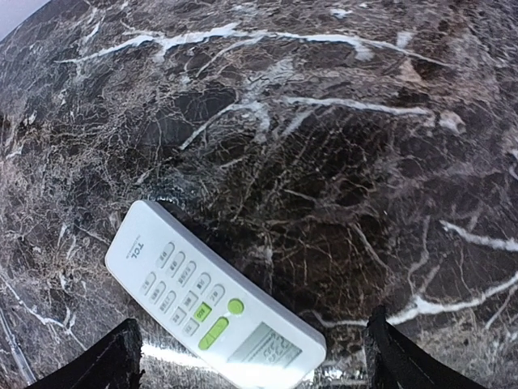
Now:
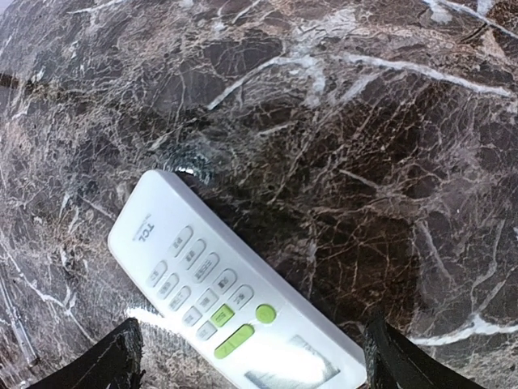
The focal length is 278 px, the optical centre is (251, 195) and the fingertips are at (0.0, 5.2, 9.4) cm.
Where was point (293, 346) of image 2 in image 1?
[261, 332]
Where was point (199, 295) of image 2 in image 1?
[183, 297]
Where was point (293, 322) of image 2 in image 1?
[258, 311]
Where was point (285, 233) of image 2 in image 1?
[246, 243]
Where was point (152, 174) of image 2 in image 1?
[139, 203]
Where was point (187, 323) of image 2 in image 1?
[175, 322]
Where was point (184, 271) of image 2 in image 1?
[170, 279]
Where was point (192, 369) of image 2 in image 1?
[182, 368]
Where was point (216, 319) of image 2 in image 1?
[197, 315]
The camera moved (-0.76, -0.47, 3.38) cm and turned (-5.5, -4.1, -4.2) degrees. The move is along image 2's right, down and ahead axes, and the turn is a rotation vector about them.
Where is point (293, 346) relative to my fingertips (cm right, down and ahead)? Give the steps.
Same point in image 1: (261, 332)
Lens distortion: too large to triangulate
Depth ≈ 10.3 cm
Right of the camera ≈ 1.7 cm
Down from the camera ≈ 6.3 cm
Offset = (right, down, depth) − fingertips = (1.7, 6.3, 10.3) − (0.0, 5.2, 9.4) = (1.7, 1.1, 0.9) cm
Would closing now pinch that exact spot? maybe
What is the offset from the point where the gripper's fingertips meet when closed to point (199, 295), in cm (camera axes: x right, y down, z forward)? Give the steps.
Same point in image 1: (183, 297)
Lens distortion: small
With the camera's turn undone = (183, 297) rotated by (5.5, 4.1, 4.2) degrees = (199, 262)
Shift in y = 262 − 295 = -33 px
Pixels from centre = 262 − 195 = 67 px
Depth = (focal length × move down − pixels from centre × move ahead) ÷ shift = (278 × (-0.47) − 67 × 3.38) ÷ (-33) = (-130.66 − 226.46) ÷ (-33) = -357.12 ÷ (-33) = 10.8 cm
Right of the camera ≈ -2.1 cm
Down from the camera ≈ 4.1 cm
Offset = (right, down, depth) − fingertips = (-2.1, 4.1, 10.8) − (0.0, 5.2, 9.4) = (-2.1, -1.1, 1.4) cm
Would closing now pinch that exact spot? no
